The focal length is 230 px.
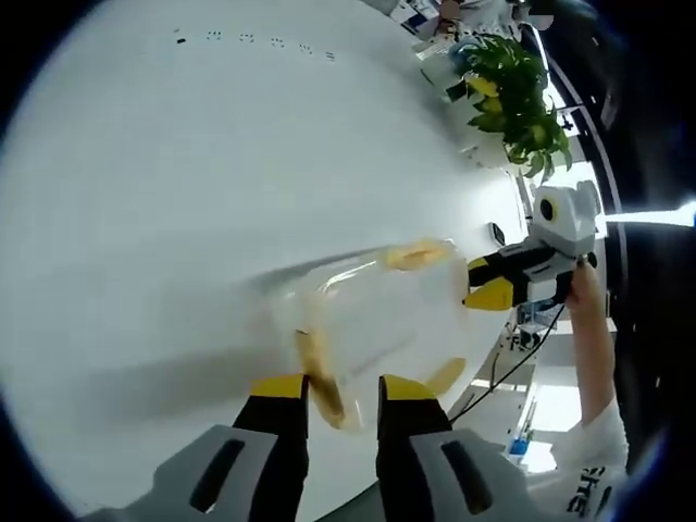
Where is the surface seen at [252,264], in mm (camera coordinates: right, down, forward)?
(-66, -3, 156)

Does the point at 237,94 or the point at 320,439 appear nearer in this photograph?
the point at 237,94

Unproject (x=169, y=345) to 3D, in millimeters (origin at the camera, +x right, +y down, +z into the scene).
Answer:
(-116, 50, 113)

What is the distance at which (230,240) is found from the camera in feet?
0.48

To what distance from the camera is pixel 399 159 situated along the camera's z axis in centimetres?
27.6

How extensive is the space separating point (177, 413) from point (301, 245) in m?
0.17

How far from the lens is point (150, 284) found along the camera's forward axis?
10.9cm

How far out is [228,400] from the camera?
13.2 cm

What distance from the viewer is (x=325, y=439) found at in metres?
0.18

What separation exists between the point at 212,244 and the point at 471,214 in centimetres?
46.3

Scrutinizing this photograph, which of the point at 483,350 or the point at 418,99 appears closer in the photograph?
the point at 418,99

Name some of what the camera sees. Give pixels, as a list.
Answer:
- clear plastic food container (370, 315)
- potted green plant (511, 92)

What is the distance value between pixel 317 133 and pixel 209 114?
0.350 ft

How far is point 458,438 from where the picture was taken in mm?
53

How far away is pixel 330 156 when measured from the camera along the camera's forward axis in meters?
0.21

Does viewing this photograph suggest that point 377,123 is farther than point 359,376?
Yes

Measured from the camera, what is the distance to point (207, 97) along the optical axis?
12.9cm

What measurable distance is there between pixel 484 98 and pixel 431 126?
5.51 inches
